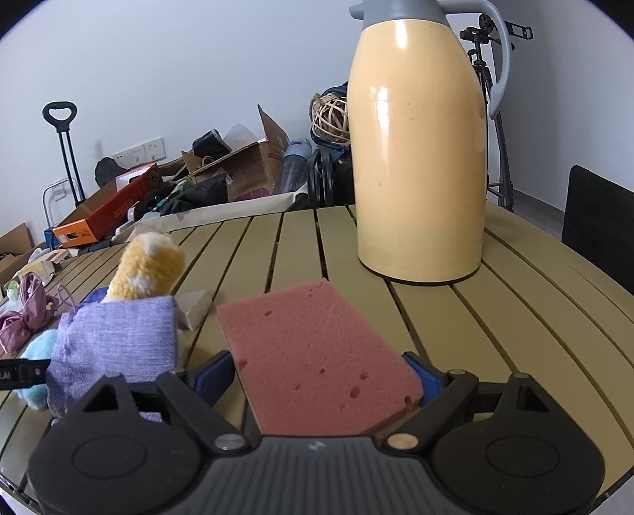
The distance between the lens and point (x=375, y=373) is 11.2 cm.
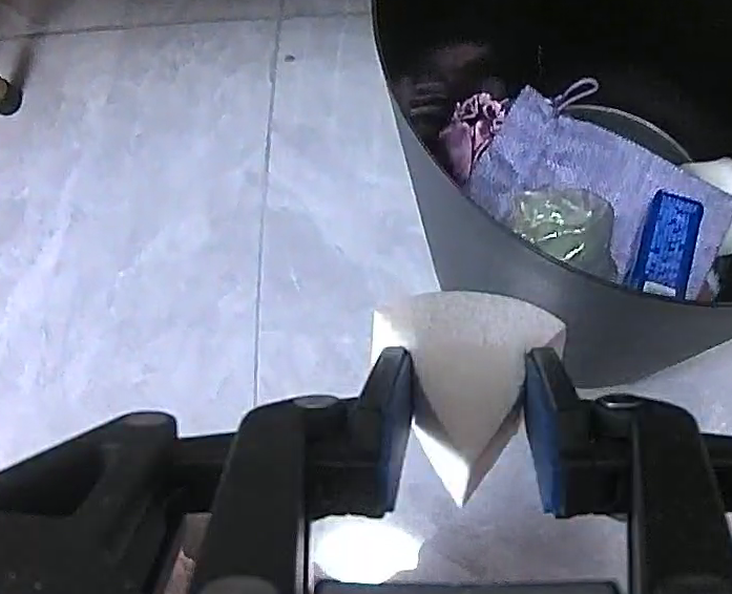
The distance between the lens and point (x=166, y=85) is 55.7 cm.
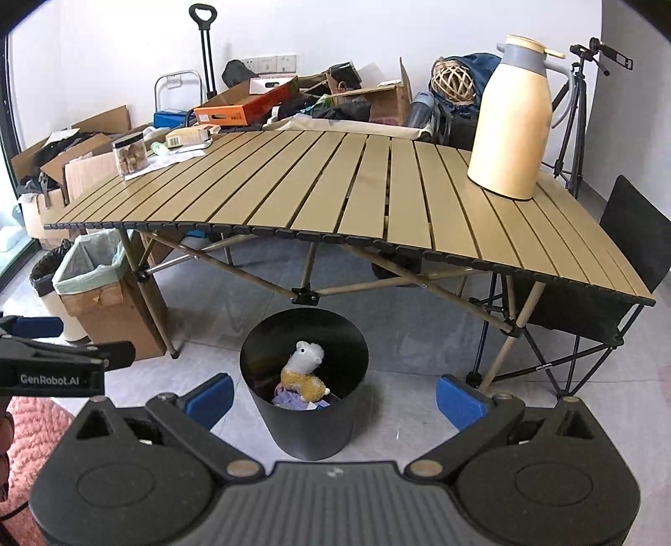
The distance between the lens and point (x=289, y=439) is 55.1 cm.
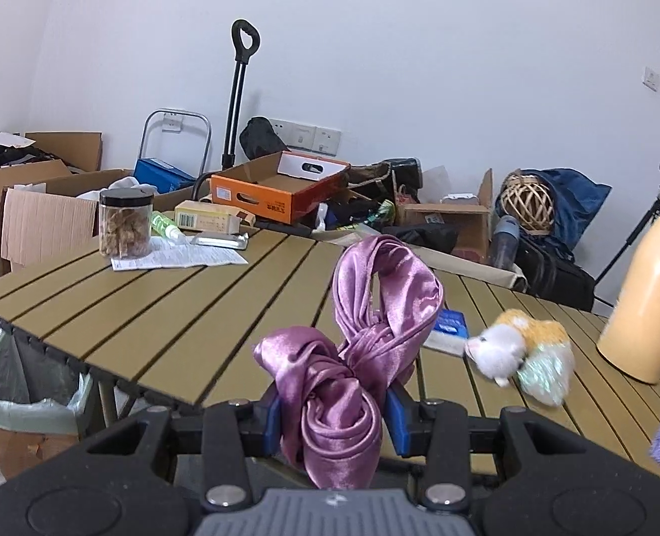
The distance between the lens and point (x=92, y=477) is 5.4 cm.
